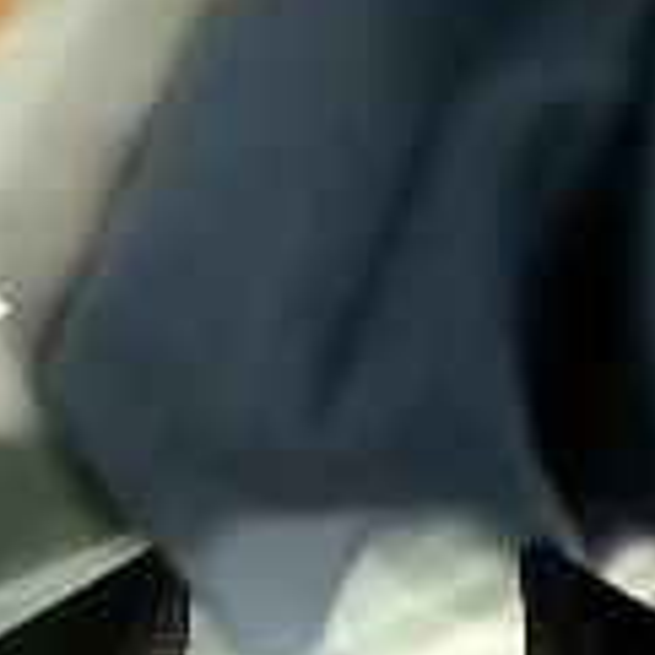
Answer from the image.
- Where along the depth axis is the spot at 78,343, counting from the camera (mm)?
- 138 mm
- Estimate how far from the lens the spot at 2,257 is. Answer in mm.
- 131 mm
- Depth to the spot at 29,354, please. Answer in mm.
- 140 mm
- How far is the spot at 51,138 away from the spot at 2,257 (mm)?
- 13 mm
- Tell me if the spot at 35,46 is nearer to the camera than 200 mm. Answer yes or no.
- yes
